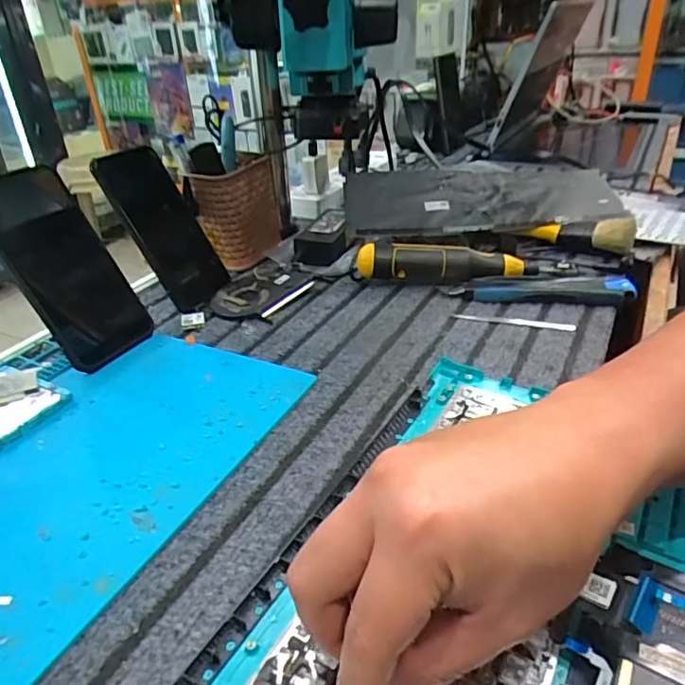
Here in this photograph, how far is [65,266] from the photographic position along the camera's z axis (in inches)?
18.10

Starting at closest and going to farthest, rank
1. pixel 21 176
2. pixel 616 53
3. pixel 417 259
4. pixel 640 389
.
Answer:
pixel 640 389
pixel 21 176
pixel 417 259
pixel 616 53

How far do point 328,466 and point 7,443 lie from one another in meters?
0.224

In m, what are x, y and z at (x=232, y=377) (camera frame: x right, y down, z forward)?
(-0.086, 0.028, 0.437)

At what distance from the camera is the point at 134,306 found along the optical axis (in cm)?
49.8

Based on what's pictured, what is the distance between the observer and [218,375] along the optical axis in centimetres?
44.1

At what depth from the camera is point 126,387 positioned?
0.440 m

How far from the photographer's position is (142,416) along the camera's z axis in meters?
0.403

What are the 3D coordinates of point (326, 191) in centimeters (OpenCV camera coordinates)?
(-2.2, -21.0, 77.8)

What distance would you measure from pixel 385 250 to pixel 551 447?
1.212ft

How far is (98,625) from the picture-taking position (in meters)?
0.271

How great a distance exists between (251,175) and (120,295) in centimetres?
19.6

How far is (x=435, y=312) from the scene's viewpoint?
521mm

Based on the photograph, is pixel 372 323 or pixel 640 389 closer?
pixel 640 389

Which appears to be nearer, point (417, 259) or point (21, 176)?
point (21, 176)

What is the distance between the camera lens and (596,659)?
238 millimetres

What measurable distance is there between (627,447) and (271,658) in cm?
17.8

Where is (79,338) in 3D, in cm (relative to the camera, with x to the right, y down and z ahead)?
(-21.5, -0.3, 45.7)

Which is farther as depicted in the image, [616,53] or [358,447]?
[616,53]

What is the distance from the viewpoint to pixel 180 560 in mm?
301

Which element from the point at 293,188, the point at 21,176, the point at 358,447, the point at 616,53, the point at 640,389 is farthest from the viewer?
the point at 616,53

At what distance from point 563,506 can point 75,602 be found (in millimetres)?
238

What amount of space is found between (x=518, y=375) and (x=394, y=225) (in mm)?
272
